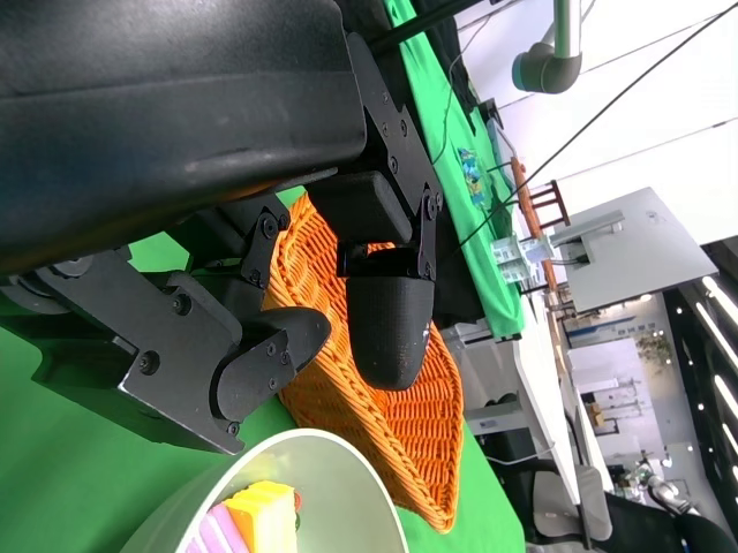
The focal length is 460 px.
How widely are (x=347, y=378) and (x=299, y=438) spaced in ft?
0.217

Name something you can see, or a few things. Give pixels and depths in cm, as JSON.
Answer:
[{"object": "basket", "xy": [404, 415], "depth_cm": 49.5}]

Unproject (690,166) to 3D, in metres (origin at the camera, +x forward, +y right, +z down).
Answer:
(1.842, 1.292, -0.460)

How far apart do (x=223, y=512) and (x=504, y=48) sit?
5.781 feet

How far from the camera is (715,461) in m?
4.582

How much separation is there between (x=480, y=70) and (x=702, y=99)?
83.3 centimetres

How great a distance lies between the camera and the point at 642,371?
4.810m

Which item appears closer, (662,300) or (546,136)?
(546,136)

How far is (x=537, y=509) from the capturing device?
1676 mm

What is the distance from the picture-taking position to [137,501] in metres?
0.244

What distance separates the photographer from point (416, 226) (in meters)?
0.155

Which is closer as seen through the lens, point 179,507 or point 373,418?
point 179,507

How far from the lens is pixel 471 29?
1583 millimetres

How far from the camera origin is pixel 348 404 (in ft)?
1.012

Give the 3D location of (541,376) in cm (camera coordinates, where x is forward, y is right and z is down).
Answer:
(136.2, 49.7, 29.7)

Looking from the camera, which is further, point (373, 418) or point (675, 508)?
point (675, 508)

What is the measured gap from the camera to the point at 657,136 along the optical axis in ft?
5.795

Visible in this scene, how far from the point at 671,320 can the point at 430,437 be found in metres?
5.220
